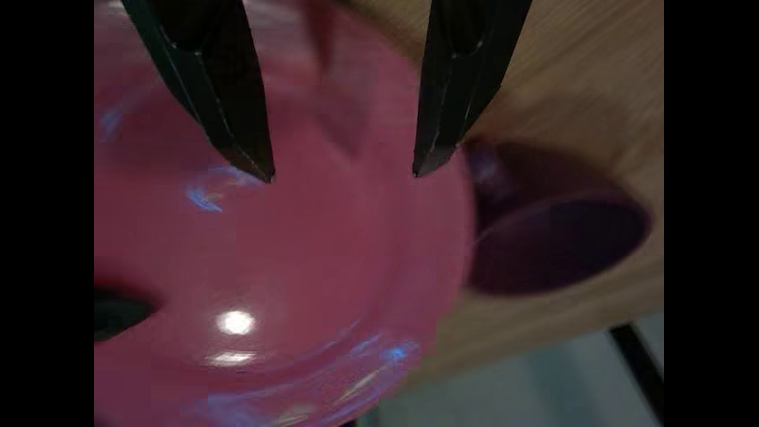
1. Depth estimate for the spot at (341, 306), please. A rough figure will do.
18 cm.
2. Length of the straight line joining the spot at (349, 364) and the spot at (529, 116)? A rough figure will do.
16 cm.
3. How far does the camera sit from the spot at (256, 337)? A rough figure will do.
18 cm.
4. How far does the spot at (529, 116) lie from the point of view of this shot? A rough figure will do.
19 cm.
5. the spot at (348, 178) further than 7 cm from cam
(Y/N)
Y.
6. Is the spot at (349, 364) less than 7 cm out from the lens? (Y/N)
N.
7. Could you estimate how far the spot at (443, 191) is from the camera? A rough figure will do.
15 cm.
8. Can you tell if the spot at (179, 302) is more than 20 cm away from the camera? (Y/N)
N.
